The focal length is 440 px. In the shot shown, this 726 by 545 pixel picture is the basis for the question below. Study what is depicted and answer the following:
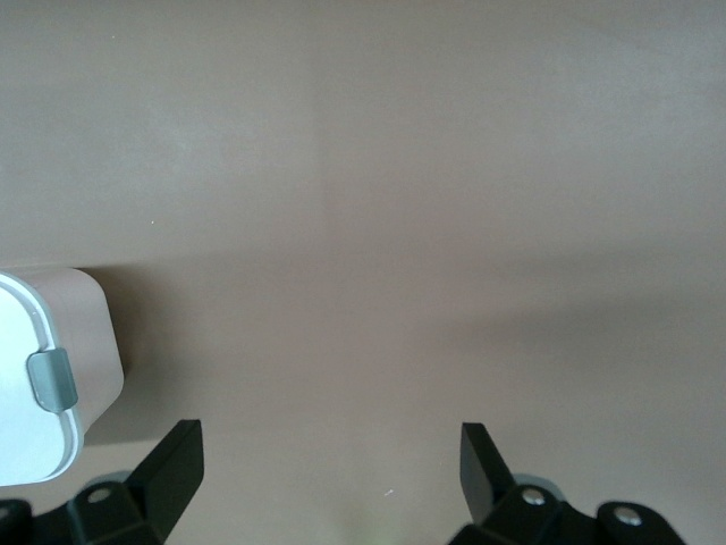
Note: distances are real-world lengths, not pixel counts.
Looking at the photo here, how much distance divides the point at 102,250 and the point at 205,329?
168 mm

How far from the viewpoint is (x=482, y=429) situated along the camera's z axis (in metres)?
0.140

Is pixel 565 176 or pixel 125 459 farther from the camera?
pixel 125 459

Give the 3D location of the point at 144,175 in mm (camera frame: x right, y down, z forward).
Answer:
(-278, -124, 549)

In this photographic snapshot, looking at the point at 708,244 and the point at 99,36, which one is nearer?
the point at 99,36

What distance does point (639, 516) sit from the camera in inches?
3.71

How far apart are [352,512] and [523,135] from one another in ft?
1.885

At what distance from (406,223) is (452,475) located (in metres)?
0.369

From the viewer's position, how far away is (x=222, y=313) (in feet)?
1.924

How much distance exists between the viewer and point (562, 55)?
1.666ft

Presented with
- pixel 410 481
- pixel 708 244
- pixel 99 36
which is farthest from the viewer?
pixel 410 481

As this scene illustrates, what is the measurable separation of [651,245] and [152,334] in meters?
0.665

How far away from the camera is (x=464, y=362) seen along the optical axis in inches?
23.32

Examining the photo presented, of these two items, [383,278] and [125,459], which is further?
[125,459]

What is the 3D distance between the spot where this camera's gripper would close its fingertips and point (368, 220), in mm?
411

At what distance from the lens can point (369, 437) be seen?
62.0cm

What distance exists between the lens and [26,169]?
551 mm

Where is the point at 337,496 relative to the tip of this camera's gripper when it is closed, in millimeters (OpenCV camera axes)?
(-31, 268, 479)

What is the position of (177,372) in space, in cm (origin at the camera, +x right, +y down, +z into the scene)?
(-26.2, 13.7, 60.7)

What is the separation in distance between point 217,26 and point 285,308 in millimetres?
349

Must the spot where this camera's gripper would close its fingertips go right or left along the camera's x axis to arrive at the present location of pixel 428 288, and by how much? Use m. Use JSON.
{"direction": "right", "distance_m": 0.092}

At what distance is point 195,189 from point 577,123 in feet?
1.560

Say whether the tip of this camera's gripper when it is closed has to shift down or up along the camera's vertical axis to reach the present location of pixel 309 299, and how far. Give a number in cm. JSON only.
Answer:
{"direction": "up", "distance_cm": 2.7}

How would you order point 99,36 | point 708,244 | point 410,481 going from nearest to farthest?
point 99,36 < point 708,244 < point 410,481

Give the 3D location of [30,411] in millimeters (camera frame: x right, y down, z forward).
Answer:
(-342, 140, 442)

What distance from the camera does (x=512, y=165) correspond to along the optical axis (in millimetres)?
536

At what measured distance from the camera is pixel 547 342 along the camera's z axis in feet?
1.913
